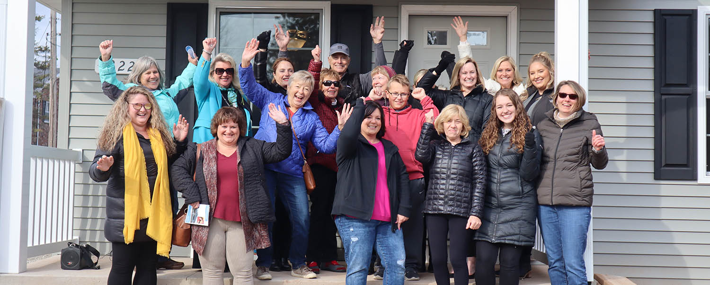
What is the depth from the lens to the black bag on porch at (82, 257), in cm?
454.3
